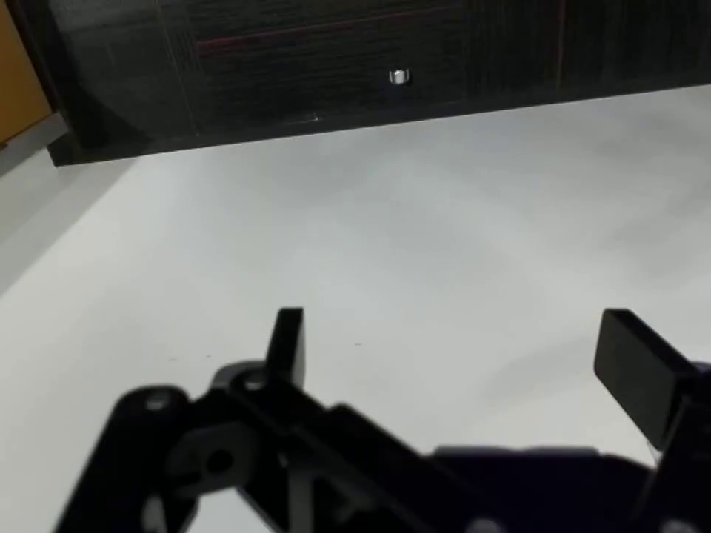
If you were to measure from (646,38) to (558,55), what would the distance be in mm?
175

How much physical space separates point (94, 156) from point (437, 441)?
1144 millimetres

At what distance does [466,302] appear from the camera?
642mm

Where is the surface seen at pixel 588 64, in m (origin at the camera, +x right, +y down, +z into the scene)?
(0.488, -0.424, 1.153)

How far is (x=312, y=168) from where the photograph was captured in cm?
105.5

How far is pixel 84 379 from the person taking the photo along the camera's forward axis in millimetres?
610

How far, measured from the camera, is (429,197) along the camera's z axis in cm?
88.6

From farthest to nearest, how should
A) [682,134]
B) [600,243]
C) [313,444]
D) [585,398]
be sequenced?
1. [682,134]
2. [600,243]
3. [585,398]
4. [313,444]

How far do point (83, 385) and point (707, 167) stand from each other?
0.928 m

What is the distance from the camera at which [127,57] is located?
46.40 inches

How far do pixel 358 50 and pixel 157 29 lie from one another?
428 mm

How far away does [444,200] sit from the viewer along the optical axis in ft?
2.853

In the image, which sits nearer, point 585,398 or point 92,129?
point 585,398

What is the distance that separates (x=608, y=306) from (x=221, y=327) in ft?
1.465

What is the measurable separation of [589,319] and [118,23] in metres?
1.096

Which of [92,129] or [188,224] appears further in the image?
[92,129]

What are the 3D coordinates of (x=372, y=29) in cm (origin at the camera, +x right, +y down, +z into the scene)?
(3.5, -49.1, 112.7)

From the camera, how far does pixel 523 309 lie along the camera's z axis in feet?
2.022

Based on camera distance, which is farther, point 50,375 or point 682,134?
point 682,134

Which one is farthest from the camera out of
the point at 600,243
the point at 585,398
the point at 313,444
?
the point at 600,243

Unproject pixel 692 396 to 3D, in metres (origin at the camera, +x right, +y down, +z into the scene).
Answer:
(0.071, 0.027, 0.116)

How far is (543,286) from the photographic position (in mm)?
649

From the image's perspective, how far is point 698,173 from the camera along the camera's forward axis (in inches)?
33.07
